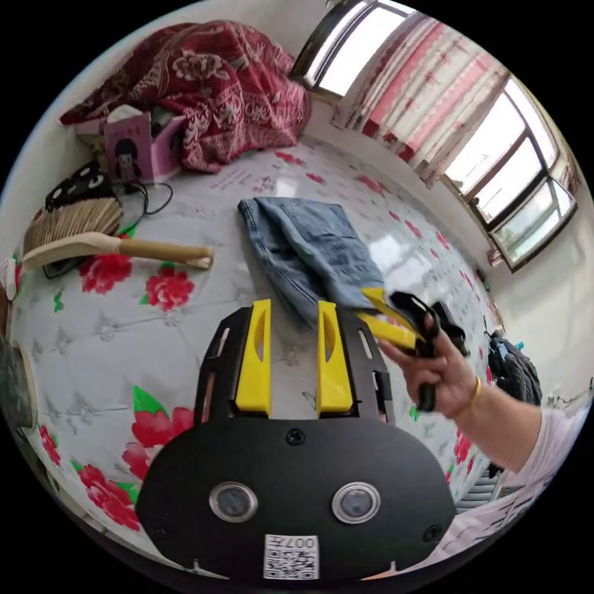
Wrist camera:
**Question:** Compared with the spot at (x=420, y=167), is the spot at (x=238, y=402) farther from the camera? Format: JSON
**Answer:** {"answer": false}

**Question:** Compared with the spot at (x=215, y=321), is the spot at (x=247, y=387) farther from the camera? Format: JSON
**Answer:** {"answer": false}

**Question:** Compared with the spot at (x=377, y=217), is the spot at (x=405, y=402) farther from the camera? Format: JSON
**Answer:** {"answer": false}

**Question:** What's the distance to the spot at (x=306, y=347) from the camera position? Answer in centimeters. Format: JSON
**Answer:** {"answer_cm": 24.7}

